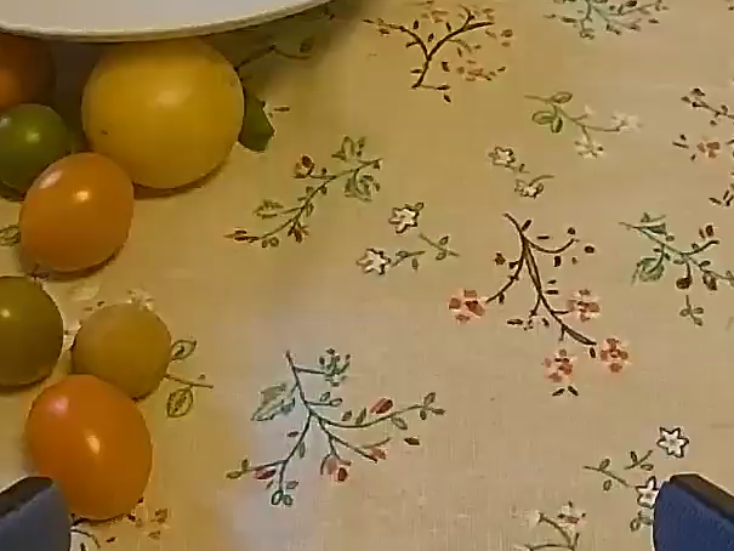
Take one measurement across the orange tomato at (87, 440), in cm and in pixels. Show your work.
Real span ~ 3.5 cm
Edges: (45, 390), (138, 500)
Apparent span = sqrt((138 - 45)**2 + (500 - 390)**2) = 144 px
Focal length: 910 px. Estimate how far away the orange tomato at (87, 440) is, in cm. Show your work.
Distance from the camera = focal length * real span / apparent span = 910 * 3.5 / 144 = 22.1 cm
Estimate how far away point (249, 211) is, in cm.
27.9
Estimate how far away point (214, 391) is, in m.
0.242
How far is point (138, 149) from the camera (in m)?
0.259
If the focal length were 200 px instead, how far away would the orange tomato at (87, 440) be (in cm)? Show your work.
Distance from the camera = focal length * real span / apparent span = 200 * 3.5 / 144 = 4.9 cm
